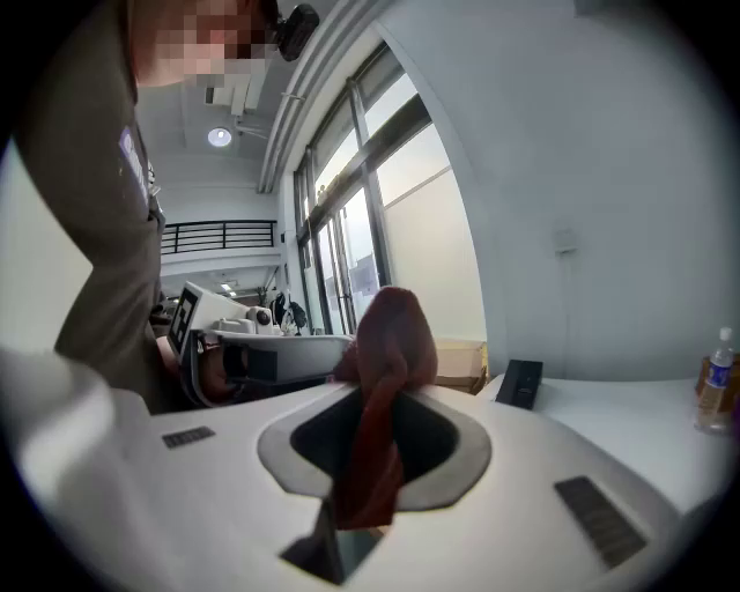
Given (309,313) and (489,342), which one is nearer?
(489,342)

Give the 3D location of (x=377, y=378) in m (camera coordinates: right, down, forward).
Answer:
(0.003, 0.050, 0.097)

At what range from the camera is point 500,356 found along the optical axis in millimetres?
664

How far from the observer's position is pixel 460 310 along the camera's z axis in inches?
47.25

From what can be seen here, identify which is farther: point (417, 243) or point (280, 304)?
point (280, 304)

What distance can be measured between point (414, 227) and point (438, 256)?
1.113 feet

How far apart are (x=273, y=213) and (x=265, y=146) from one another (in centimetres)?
189.4

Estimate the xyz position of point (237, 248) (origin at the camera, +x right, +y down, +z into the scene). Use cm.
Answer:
(-343.0, -118.2, 373.7)

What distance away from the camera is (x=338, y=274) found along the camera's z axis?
2.343 metres

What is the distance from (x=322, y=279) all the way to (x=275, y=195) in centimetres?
361.3

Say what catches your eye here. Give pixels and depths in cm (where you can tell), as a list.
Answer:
- phone (518,384): 41.4 cm
- cloth (386,348)

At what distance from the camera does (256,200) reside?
4.034m

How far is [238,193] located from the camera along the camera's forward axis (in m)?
3.752

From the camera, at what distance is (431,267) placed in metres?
1.336

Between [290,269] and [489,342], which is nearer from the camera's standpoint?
[489,342]

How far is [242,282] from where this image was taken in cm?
443.4

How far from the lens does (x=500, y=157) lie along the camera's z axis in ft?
1.784

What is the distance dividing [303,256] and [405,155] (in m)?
2.848
